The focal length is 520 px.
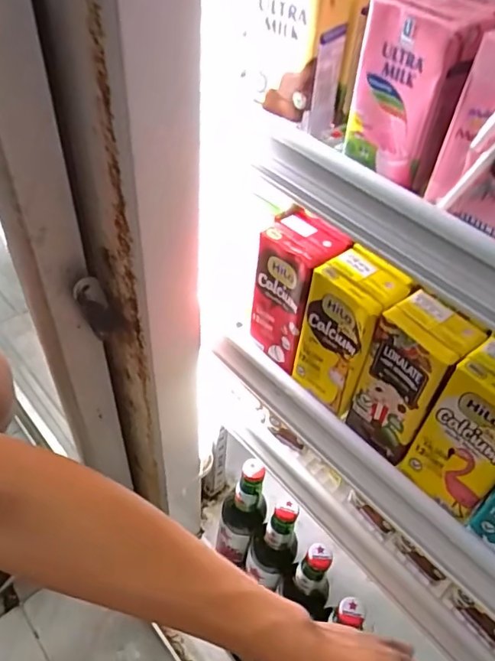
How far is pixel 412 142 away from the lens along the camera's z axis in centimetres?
25.2

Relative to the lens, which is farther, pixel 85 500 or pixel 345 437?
pixel 345 437

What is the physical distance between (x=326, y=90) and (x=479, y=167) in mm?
120

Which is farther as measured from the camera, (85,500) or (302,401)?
(302,401)

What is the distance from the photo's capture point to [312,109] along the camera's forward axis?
0.303m

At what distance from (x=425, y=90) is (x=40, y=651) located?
906 millimetres

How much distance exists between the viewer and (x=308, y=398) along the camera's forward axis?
38.5 centimetres

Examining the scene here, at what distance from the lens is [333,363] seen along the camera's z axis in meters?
0.360

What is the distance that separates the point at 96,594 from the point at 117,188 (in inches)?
9.81

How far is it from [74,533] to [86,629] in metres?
0.638

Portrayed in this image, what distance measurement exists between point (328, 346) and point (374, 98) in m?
0.159

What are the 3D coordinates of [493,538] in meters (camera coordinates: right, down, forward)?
(0.149, 0.127, 0.315)

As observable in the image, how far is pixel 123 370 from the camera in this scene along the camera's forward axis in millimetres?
469

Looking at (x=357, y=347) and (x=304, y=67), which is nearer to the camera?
(x=304, y=67)

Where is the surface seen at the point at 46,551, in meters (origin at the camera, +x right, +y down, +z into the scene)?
(-0.113, 0.124, 0.291)

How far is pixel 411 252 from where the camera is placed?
0.846 ft

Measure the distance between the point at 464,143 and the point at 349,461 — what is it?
22.7cm

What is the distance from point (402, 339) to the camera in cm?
30.2

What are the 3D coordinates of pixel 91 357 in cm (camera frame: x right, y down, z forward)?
(-13.2, 2.3, 43.8)

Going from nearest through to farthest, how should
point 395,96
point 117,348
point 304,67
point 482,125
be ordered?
1. point 482,125
2. point 395,96
3. point 304,67
4. point 117,348

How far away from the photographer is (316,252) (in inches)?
13.30

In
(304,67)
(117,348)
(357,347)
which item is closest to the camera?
(304,67)

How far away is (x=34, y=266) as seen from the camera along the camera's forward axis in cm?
34.6
